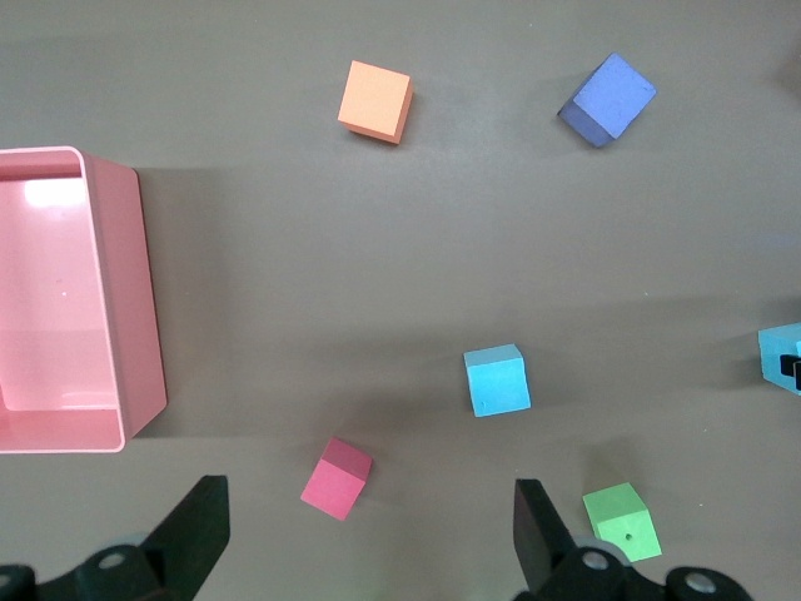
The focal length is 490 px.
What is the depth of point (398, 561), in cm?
63.9
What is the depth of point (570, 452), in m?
0.600
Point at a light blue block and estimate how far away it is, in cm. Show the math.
Pixel: (496, 369)
Endpoints: (491, 348), (503, 413)
Apparent size = √((503 - 491)² + (413 - 348)²) = 66 px
Physical size ≈ 7.4 cm
Depth = focal length · physical size / apparent size = 490 · 7.4 / 66 = 54.9 cm
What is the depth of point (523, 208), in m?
0.553
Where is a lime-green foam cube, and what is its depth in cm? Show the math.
Pixel: (621, 522)
Endpoints: (594, 534), (649, 516)
Apparent size = √((649 - 594)² + (534 - 516)²) = 58 px
Physical size ≈ 6.5 cm
Depth = focal length · physical size / apparent size = 490 · 6.5 / 58 = 54.9 cm
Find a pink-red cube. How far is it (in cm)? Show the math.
Pixel: (338, 481)
Endpoints: (322, 509), (354, 448)
Apparent size = √((354 - 322)² + (509 - 448)²) = 69 px
Physical size ≈ 7.9 cm
Depth = focal length · physical size / apparent size = 490 · 7.9 / 69 = 56.1 cm
